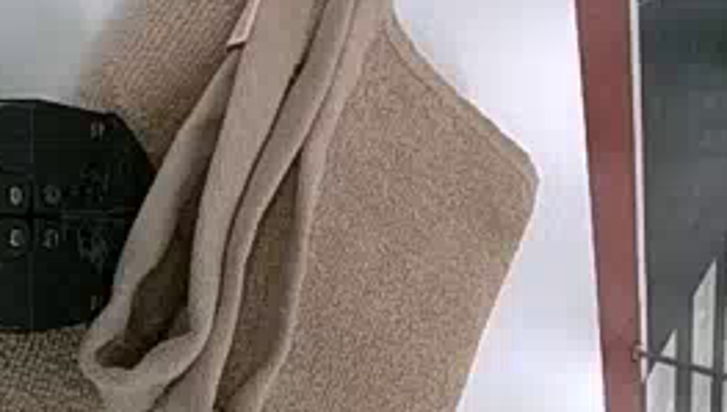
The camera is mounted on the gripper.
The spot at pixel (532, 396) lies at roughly 44 cm from the camera.
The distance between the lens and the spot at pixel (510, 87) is 36 cm.
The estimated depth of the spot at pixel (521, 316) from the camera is 41 cm.
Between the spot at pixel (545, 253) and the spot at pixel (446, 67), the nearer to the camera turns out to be the spot at pixel (446, 67).
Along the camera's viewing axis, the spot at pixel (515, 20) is 36 cm out.
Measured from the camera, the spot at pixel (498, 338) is 39 cm away.
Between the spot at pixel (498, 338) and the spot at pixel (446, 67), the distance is 18 cm.
